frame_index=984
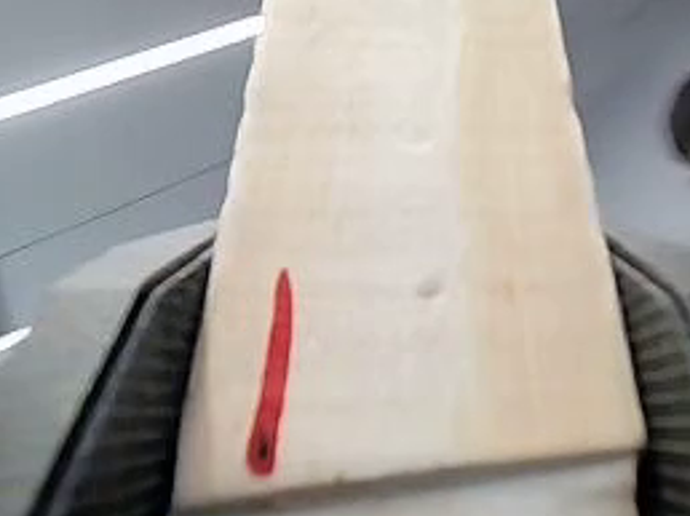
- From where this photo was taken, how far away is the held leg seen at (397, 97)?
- 92 mm
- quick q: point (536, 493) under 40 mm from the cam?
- no
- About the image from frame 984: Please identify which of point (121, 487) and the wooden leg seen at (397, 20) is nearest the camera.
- point (121, 487)
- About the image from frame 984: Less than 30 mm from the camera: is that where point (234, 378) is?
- no
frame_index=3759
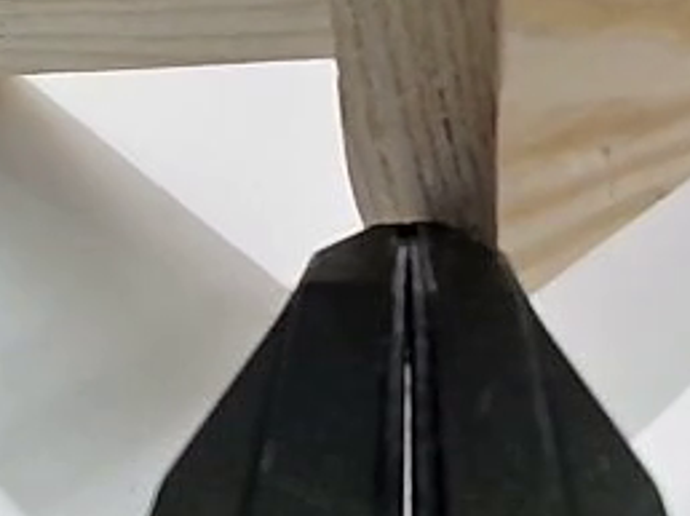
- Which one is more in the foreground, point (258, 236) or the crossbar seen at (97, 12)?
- the crossbar seen at (97, 12)
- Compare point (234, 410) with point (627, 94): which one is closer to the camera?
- point (234, 410)
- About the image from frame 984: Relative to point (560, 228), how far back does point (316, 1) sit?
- 23 mm
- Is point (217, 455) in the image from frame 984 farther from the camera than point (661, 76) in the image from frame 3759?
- no
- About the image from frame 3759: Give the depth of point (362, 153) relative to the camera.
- 102 mm
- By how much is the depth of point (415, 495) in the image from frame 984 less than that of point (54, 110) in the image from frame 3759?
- 184 mm
